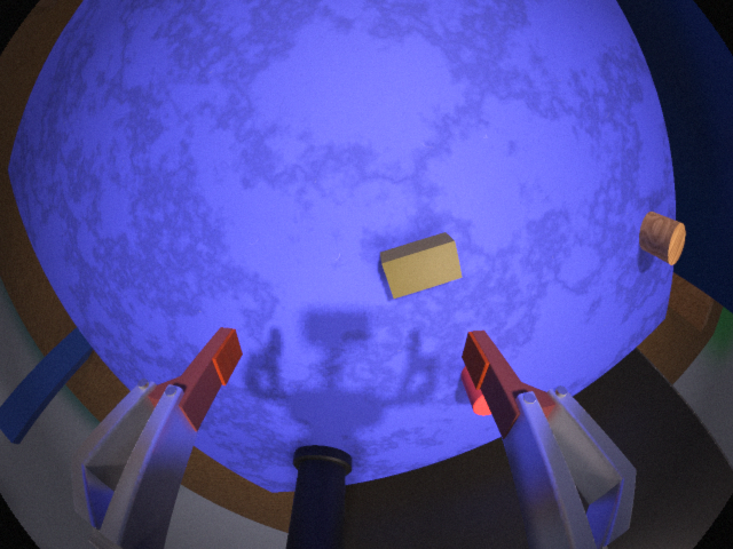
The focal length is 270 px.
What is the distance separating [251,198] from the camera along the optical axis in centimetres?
18.3

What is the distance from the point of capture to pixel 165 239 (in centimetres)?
19.3

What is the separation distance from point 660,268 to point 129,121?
653 millimetres

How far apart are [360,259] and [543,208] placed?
162 millimetres

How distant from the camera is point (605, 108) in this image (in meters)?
0.141

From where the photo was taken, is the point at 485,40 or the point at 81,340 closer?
the point at 485,40

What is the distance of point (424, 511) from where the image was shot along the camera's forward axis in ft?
1.288

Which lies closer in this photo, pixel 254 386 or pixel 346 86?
pixel 346 86

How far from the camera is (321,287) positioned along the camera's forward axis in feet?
0.703

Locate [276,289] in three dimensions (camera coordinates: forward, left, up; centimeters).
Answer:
(21.5, 7.6, -1.3)

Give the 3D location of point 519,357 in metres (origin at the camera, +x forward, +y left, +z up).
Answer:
(0.254, -0.171, -0.093)

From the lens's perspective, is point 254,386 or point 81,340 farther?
point 81,340

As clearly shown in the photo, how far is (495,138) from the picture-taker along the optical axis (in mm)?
165

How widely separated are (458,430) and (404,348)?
0.610ft

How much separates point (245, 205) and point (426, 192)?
136 mm

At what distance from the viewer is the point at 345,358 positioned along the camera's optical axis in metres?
0.246

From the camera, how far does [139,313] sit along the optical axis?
0.227 metres

